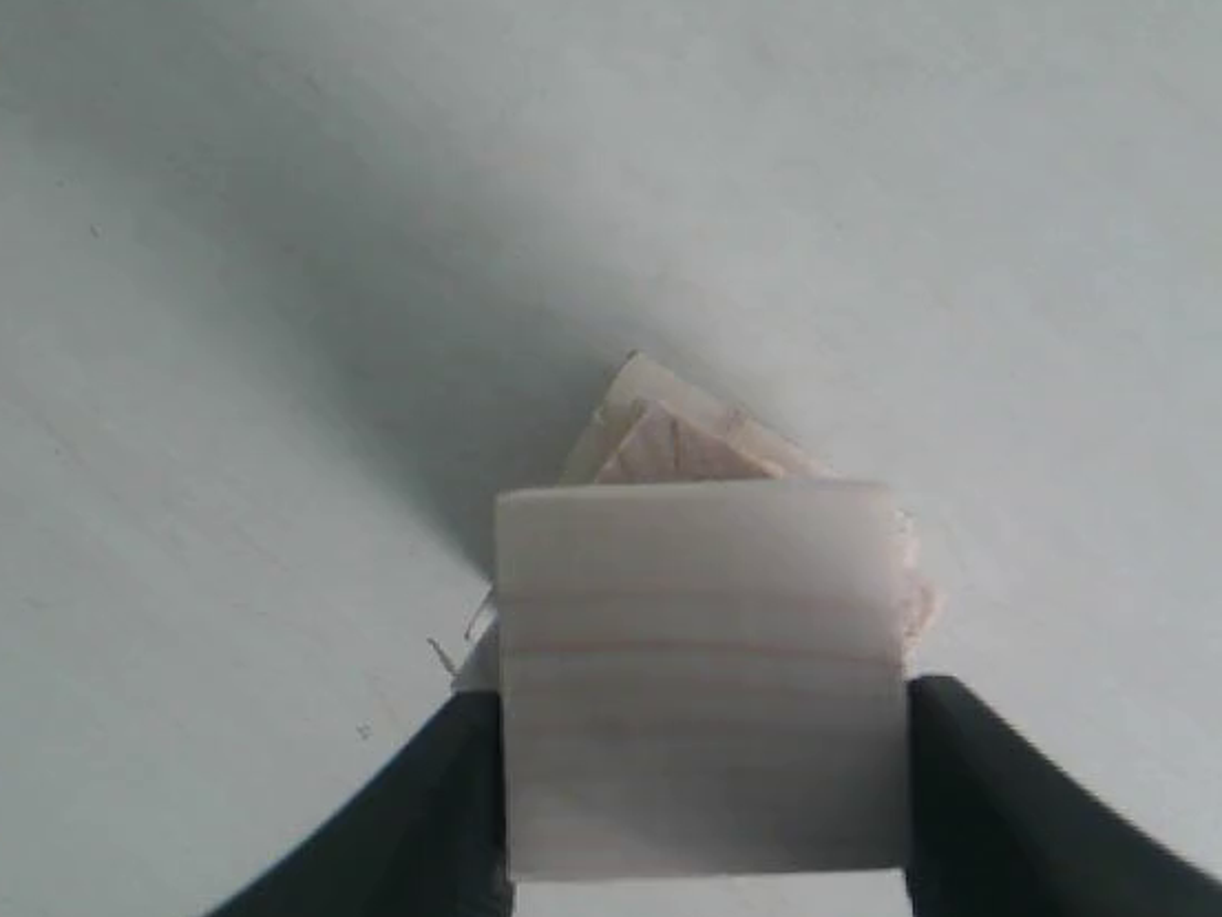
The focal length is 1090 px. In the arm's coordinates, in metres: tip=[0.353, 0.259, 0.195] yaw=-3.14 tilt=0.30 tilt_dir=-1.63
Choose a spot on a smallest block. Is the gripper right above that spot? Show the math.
Smallest block: pixel (701, 659)
Spot straight below the gripper: (702, 769)
Gap right in the picture ≈ -0.001 m
Gap up in the picture ≈ 0.014 m
Picture right, in the arm's axes = (cos(yaw), sin(yaw)) = (cos(-3.14), sin(-3.14)) = (-1.000, -0.002)
Picture up, in the arm's axes = (-sin(yaw), cos(yaw)) = (0.002, -1.000)
Move = gap right × picture right + gap up × picture up = -0.001 × (-1.000, -0.002) + 0.014 × (0.002, -1.000) = (0.001, -0.014) m
New position = tip + move = (0.353, 0.259) + (0.001, -0.014) = (0.354, 0.245) m
Length of the move = √(0.001² + (-0.014)²) = 0.014 m
Lined up (within 0.02 m)? 0.014 < 0.02, so yes
